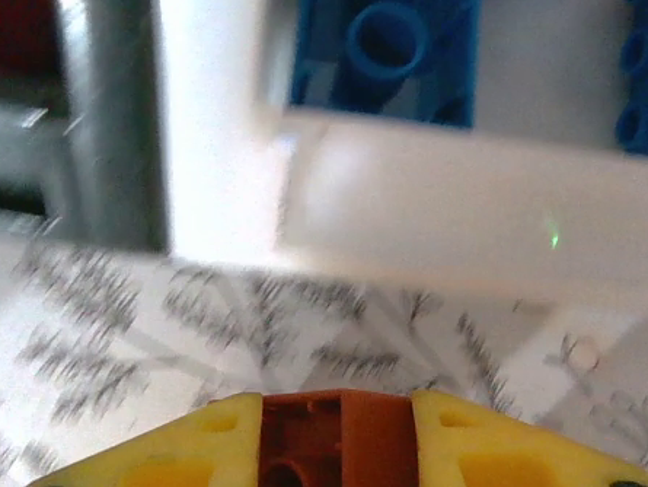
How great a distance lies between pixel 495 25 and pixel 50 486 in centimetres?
11.6

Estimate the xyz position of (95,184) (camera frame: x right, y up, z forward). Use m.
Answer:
(-0.029, 0.008, 0.073)

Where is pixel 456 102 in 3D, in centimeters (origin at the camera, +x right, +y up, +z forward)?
(2.3, 2.4, 9.6)

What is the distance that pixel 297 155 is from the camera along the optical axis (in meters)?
0.068

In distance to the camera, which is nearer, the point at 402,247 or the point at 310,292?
the point at 402,247

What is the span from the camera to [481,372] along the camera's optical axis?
0.119 m

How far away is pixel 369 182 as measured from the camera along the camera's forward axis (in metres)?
0.073

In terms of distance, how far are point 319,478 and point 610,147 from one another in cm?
9.2

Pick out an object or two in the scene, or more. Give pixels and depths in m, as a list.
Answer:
- brown-orange lego [332,477]: 0.082 m

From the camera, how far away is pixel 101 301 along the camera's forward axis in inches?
4.49

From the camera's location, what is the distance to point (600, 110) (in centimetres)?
12.3

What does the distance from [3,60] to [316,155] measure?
0.061m

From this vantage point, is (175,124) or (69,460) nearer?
(175,124)

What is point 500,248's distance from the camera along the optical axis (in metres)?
0.080

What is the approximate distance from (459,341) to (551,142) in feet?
0.156

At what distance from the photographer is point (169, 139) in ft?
0.216

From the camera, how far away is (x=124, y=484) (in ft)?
0.236

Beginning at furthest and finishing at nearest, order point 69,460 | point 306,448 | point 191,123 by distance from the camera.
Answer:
point 69,460 → point 306,448 → point 191,123
